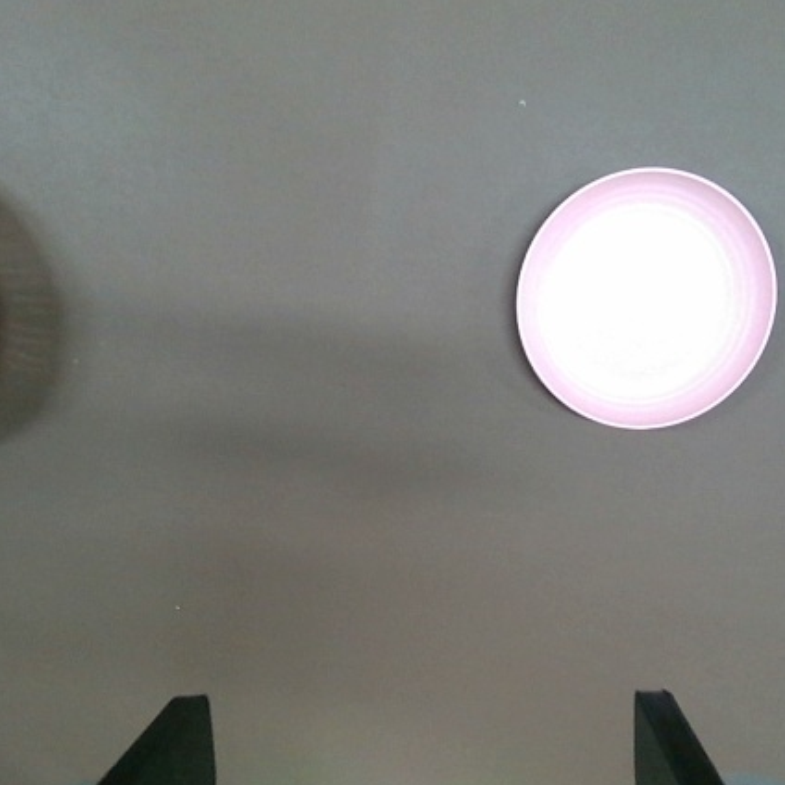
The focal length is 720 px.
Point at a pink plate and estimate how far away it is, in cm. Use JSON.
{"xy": [645, 297], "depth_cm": 56.3}
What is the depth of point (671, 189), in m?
0.54
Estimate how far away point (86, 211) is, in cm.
57.8
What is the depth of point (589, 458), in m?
0.60
